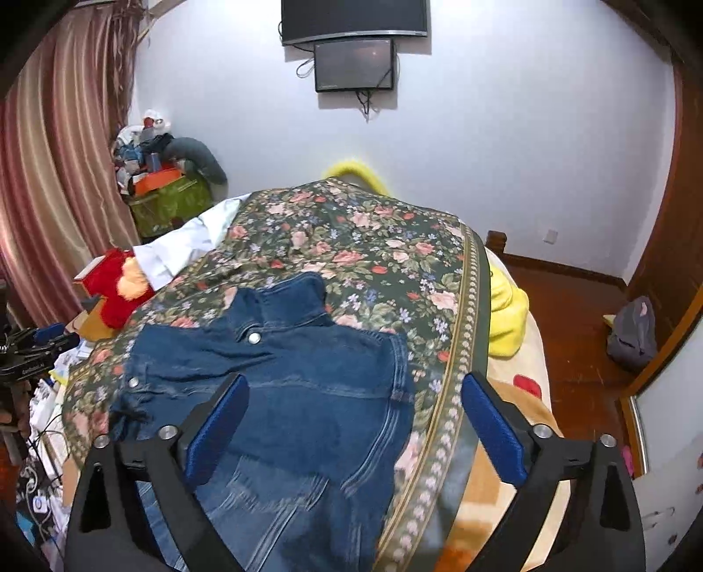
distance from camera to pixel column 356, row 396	32.3 cm.
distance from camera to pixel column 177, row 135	135.7 cm.
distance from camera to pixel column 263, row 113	124.5 cm.
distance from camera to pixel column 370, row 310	43.4 cm.
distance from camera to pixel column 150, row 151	111.3 cm.
